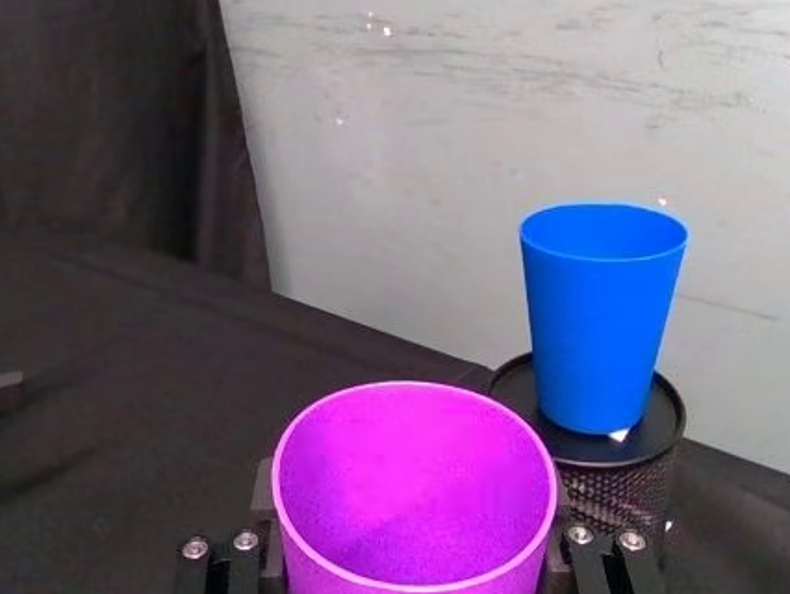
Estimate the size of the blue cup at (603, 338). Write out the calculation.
True size: about 9.6 cm
Edge pixels: (603, 205), (603, 433)
Size in the image = 433 - 205 = 228 px
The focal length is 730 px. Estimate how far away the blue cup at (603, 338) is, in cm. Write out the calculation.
Distance = focal length * true size / size in the image = 730 * 9.6 / 228 = 30.7 cm
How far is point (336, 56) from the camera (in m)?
0.882
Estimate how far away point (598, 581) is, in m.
0.130
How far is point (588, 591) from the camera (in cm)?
12.8
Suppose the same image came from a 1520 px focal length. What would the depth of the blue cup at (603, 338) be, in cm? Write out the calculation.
Distance = focal length * true size / size in the image = 1520 * 9.6 / 228 = 64.0 cm
